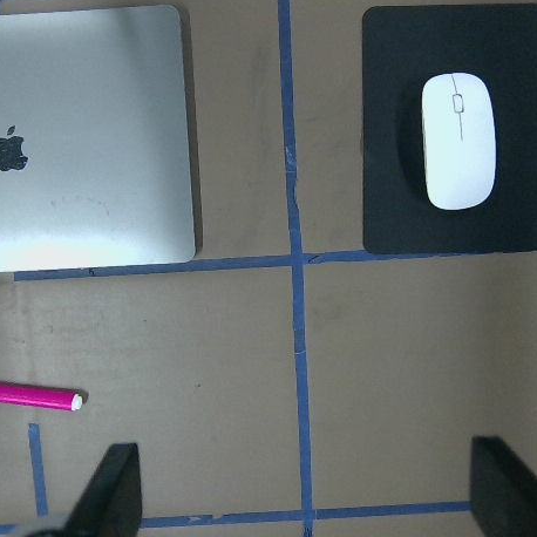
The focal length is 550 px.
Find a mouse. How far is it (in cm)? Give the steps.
Pixel: (455, 100)
Edges: (456, 72), (462, 208)
Apparent size = sqrt((462 - 456)^2 + (208 - 72)^2) = 136 px
Physical size ≈ 11.1 cm
Distance = focal length * physical size / apparent size = 550 * 11.1 / 136 = 44.9 cm
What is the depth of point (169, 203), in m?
0.468
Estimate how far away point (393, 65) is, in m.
0.460
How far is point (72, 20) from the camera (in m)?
0.451
